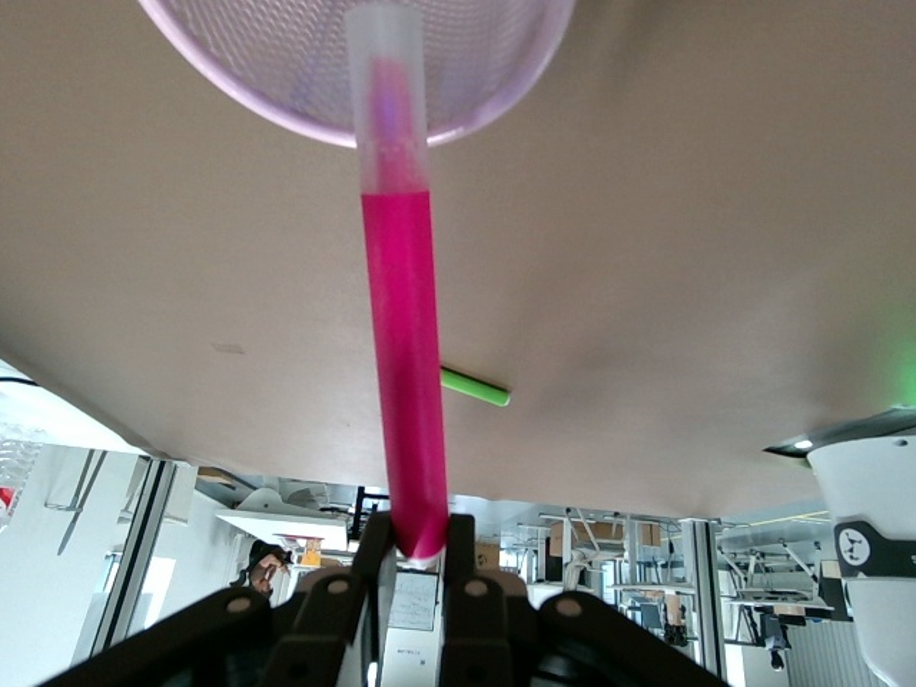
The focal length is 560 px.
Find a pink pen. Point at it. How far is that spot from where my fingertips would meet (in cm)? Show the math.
Where the fingertips would meet: pixel (425, 547), depth ≈ 16.4 cm
Pink pen: pixel (382, 32), depth ≈ 10.5 cm
Forward = object depth − fingertip depth = 10.5 − 16.4 = -5.9 cm
Right of the fingertips ≈ -0.4 cm
Down from the fingertips ≈ -12.0 cm
Distance = √(forward² + right² + down²) = √((-5.9)² + (-0.4)² + (-12.0)²) = 13.4 cm
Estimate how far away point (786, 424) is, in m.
0.60
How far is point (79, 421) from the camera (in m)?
0.88
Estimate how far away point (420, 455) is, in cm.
13.5
